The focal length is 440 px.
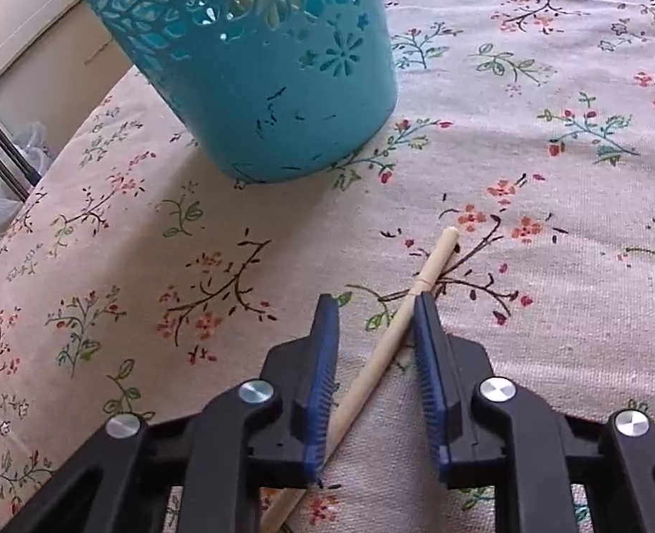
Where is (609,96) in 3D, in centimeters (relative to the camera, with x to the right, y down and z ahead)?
(11.9, -6.9, 14.7)

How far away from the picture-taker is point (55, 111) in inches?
40.44

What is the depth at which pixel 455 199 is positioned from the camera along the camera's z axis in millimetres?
150

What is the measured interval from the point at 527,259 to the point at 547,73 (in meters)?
0.101

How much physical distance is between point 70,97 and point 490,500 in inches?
53.46

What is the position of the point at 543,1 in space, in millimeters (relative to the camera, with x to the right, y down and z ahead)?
(123, -151, 196)

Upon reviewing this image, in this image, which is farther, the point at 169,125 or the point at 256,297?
the point at 169,125

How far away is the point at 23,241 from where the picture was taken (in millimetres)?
239

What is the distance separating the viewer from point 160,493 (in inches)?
2.92

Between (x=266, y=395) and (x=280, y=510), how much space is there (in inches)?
2.06

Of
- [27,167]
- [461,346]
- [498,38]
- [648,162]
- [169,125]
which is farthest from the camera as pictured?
[27,167]

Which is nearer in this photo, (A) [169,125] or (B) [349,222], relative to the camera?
(B) [349,222]

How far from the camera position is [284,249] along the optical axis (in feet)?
0.541

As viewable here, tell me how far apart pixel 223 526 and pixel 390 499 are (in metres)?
0.063

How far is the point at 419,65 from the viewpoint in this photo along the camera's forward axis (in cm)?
19.9

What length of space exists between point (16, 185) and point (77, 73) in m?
0.685

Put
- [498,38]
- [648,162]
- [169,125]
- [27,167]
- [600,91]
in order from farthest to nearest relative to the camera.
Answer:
[27,167] → [169,125] → [498,38] → [600,91] → [648,162]

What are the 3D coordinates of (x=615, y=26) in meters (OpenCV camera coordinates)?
(0.148, -0.121, 0.165)

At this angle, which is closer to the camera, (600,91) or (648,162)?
(648,162)

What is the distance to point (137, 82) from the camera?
0.991 feet

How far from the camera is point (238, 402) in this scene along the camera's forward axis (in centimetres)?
8.4

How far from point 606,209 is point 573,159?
0.083 ft

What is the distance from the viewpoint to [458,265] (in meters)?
0.136
